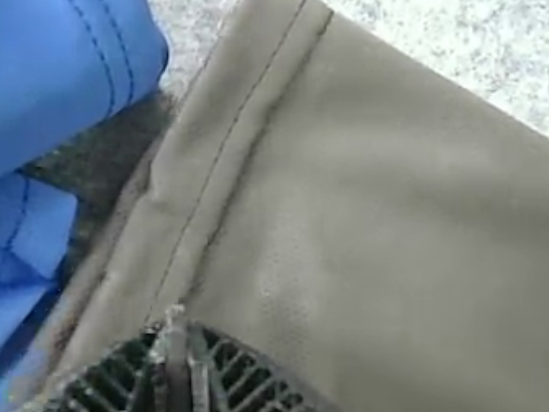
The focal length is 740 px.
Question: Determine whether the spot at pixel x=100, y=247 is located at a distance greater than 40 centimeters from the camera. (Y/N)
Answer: N

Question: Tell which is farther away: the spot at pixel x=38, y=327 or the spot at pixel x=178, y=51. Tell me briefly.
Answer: the spot at pixel x=178, y=51

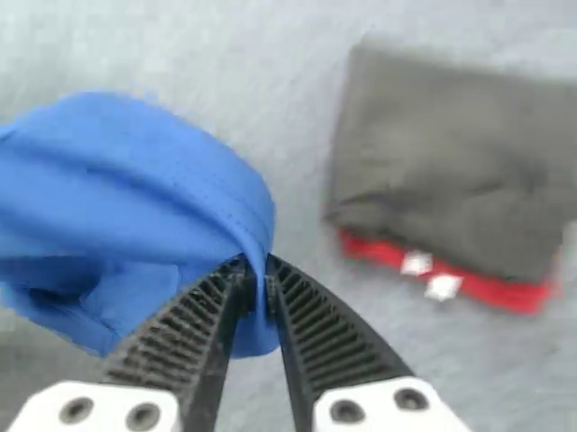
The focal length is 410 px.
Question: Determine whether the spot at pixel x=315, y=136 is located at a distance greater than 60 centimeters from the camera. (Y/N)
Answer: N

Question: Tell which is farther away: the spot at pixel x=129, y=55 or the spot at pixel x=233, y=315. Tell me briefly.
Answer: the spot at pixel x=129, y=55

